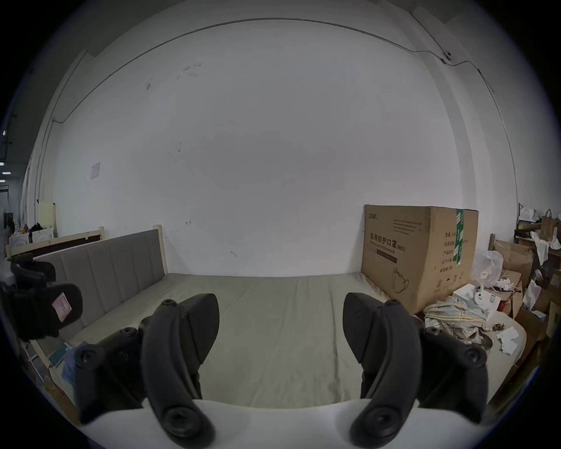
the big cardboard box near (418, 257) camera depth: 557 millimeters
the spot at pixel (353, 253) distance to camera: 1124 millimeters
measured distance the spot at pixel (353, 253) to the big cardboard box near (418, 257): 575 millimeters
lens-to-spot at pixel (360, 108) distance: 982 millimeters
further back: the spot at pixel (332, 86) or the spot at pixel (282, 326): the spot at pixel (332, 86)
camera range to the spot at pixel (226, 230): 1084 millimeters
